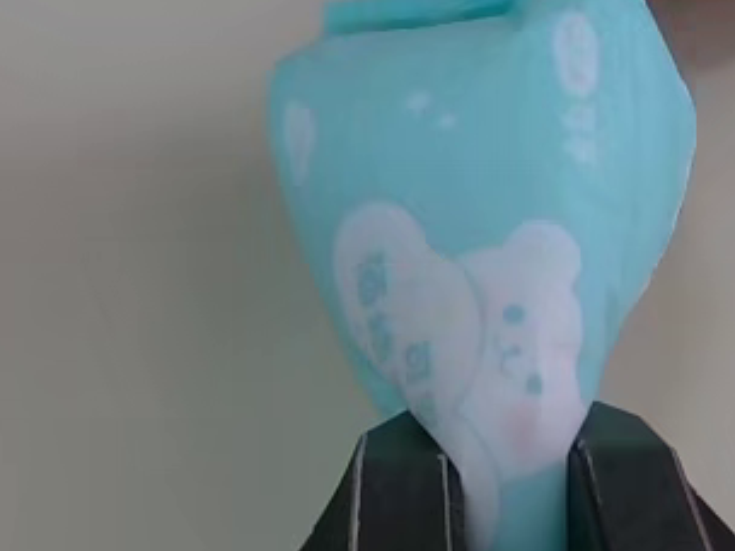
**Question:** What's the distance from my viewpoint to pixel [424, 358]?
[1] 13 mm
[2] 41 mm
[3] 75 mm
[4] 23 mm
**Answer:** [3] 75 mm

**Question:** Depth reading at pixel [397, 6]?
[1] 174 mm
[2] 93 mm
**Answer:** [2] 93 mm

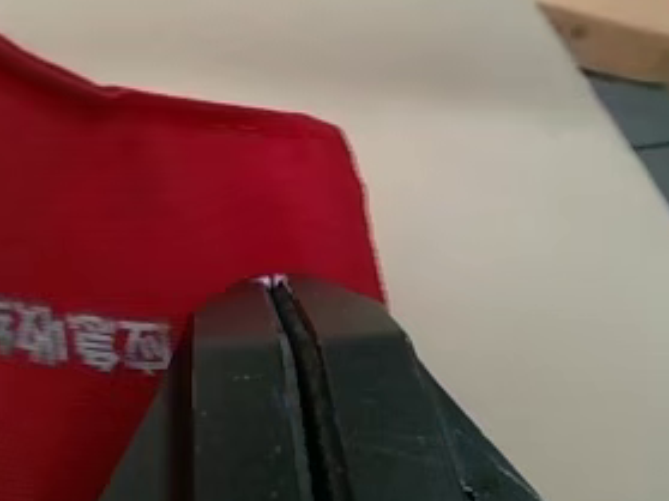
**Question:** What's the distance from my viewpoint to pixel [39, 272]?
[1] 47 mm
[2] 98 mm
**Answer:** [2] 98 mm

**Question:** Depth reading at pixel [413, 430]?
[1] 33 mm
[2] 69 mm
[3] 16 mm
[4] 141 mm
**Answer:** [2] 69 mm

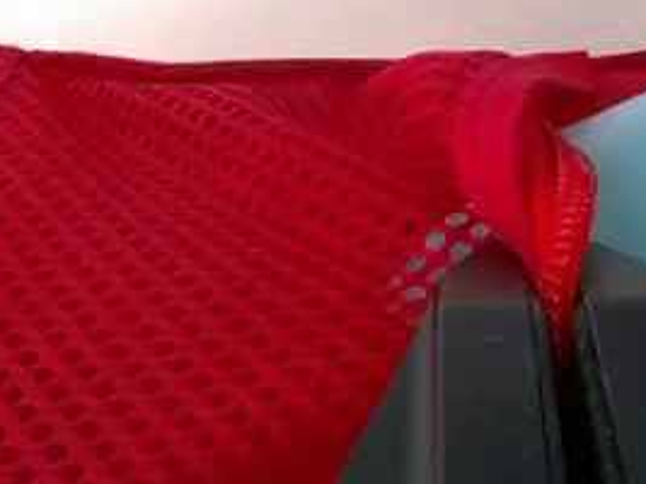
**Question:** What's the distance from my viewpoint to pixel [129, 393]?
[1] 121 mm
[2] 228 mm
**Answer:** [1] 121 mm

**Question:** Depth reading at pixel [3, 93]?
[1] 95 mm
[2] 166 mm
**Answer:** [2] 166 mm

